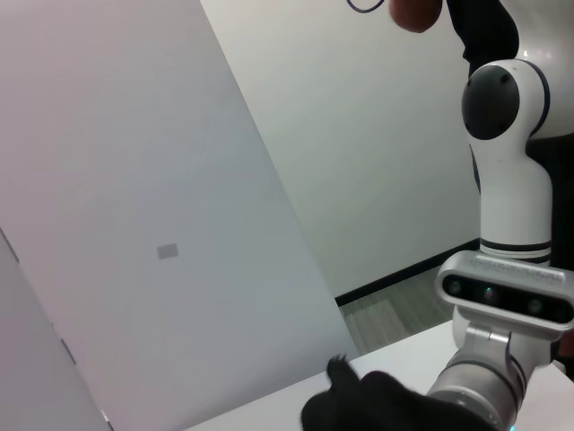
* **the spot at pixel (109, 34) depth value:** 79.2 cm
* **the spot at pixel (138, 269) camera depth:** 83.7 cm
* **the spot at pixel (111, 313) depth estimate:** 84.1 cm
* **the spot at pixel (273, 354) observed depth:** 87.8 cm
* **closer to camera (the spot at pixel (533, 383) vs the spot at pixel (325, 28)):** The spot at pixel (533, 383)
